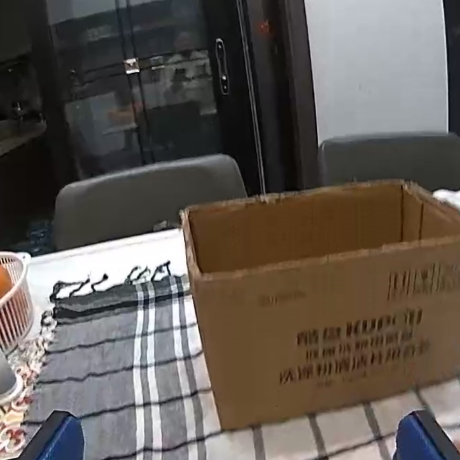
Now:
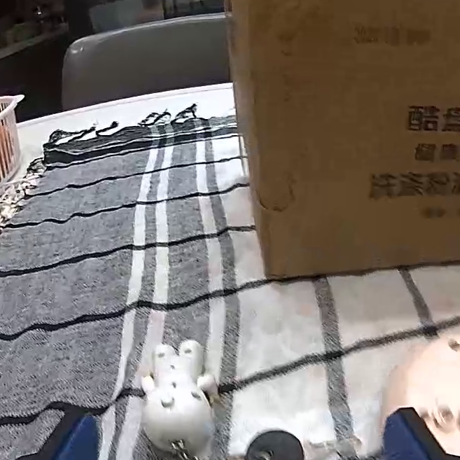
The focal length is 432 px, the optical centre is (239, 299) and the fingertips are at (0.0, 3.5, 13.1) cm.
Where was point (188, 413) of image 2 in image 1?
out of view
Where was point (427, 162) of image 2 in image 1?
[315, 359]
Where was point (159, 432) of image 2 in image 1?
out of view
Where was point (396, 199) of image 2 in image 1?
[297, 381]
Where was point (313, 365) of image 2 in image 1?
out of view
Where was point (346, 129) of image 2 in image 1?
[259, 352]
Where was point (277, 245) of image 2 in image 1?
[225, 414]
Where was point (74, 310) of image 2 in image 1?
[102, 453]
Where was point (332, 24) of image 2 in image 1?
[245, 298]
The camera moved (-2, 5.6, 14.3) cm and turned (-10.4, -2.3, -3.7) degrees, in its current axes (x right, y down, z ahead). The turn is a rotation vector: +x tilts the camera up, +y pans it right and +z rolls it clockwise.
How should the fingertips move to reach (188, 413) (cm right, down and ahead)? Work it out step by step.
In image 1: out of view, so can't triangulate
Estimated depth ~ 14.7 cm
Right of the camera = (x - centre x) * depth / focal length = (188 - 239) * 14.7 / 432 = -1.7 cm
Down from the camera = (y - centre y) * depth / focal length = (413 - 299) * 14.7 / 432 = 3.9 cm
From the fingertips = (right, down, depth) - fingertips = (-1.7, 3.9, 14.7) - (0.0, 3.5, 13.1) = (-1.7, 0.4, 1.6) cm
Between the fingers? maybe
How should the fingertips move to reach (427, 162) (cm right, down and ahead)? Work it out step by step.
In image 1: (315, 359)
Lens distortion: too large to triangulate
Estimated depth ~ 18.3 cm
Right of the camera ~ 8.9 cm
Down from the camera ~ -6.5 cm
From the fingertips = (right, down, depth) - fingertips = (8.9, -6.5, 18.3) - (0.0, 3.5, 13.1) = (8.9, -10.0, 5.2) cm
Between the fingers? no
